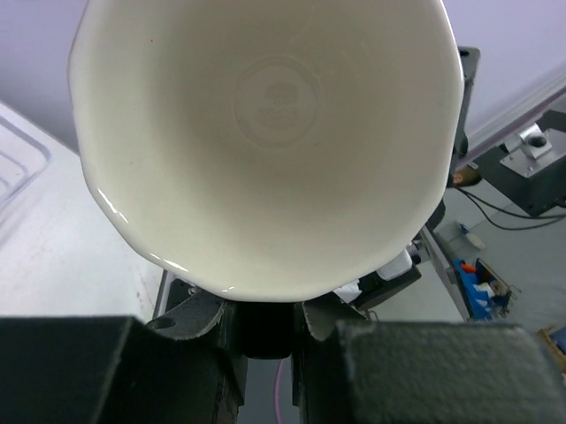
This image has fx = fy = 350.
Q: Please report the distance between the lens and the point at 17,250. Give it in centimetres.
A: 40.8
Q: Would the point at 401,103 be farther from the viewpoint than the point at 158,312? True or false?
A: false
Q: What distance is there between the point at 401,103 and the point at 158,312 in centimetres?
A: 50.8
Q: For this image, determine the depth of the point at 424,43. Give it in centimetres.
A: 8.8
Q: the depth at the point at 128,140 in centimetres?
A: 9.2
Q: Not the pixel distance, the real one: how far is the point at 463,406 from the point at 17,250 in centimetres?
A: 51.0
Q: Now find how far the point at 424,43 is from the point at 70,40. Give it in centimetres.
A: 60.9
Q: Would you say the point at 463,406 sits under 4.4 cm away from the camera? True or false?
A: true
